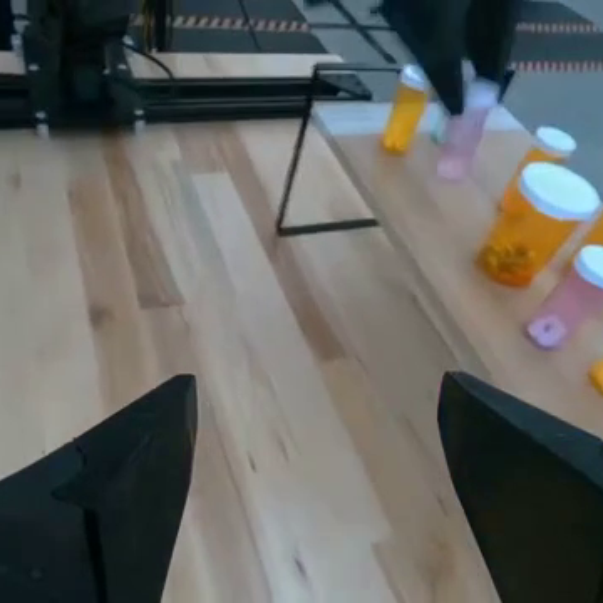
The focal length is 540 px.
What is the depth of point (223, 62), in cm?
79.5
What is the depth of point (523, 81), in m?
3.13
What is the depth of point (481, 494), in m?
0.09
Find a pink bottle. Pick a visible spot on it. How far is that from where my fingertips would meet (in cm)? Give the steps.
Where the fingertips would meet: pixel (324, 397), depth: about 10.9 cm
Pink bottle: pixel (600, 275), depth: about 27.1 cm
Ahead = object depth - fingertip depth = 27.1 - 10.9 = 16.2 cm
Right of the fingertips: about 15.5 cm
Down from the fingertips: about -3.3 cm
Total distance = sqrt(ahead^2 + right^2 + down^2) = sqrt(16.2^2 + 15.5^2 + (-3.3)^2) = 22.7 cm
